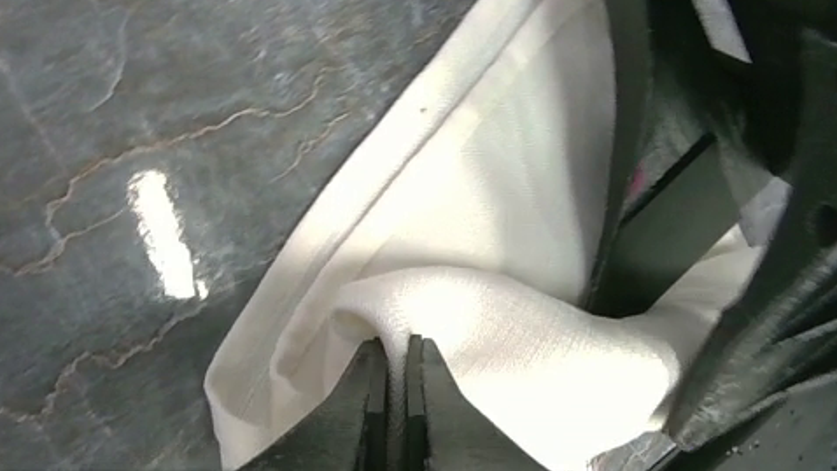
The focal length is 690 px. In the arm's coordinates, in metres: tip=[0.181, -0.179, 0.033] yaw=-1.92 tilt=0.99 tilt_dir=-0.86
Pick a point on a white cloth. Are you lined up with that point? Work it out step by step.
White cloth: pixel (452, 233)
Where the gripper would land if lowered vertically: (333, 340)
Offset right in the image ≈ 0.038 m
Offset up in the image ≈ 0.025 m
Image right, in the arm's axes = (cos(yaw), sin(yaw)) = (cos(-1.92), sin(-1.92)) = (-0.342, -0.940)
Image up, in the arm's axes = (-sin(yaw), cos(yaw)) = (0.940, -0.342)
Move = offset right × image right + offset up × image up = 0.038 × (-0.342, -0.940) + 0.025 × (0.940, -0.342) = (0.011, -0.044) m
New position = tip + move = (0.181, -0.179) + (0.011, -0.044) = (0.192, -0.223) m
Distance to move = √(0.011² + (-0.044)²) = 0.045 m
Lined up (within 0.02 m)? 0.045 ≥ 0.02, so no
